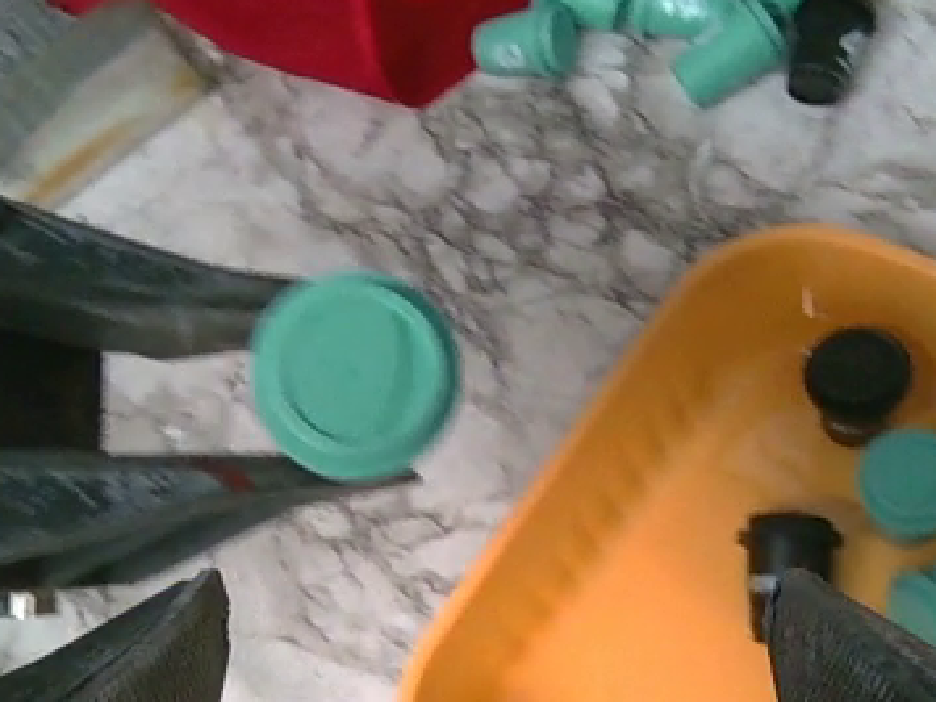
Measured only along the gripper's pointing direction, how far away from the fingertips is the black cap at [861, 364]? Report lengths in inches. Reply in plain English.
Moving straight along its axis, the tool tip reaches the level of the black cap at [861, 364] after 6.9 in.
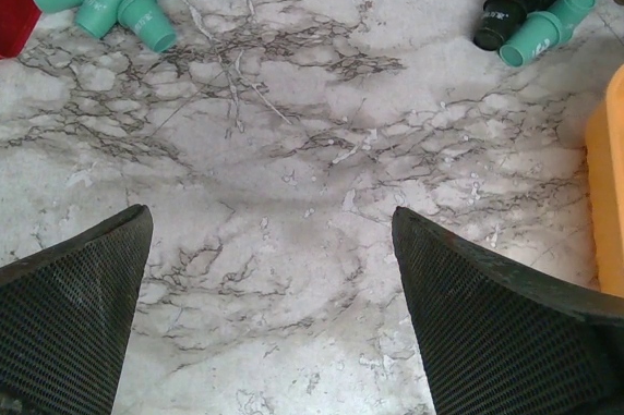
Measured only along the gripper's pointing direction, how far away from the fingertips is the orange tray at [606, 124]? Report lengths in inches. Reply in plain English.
Moving straight along its axis, the tool tip reaches the level of the orange tray at [606, 124] after 5.1 in.
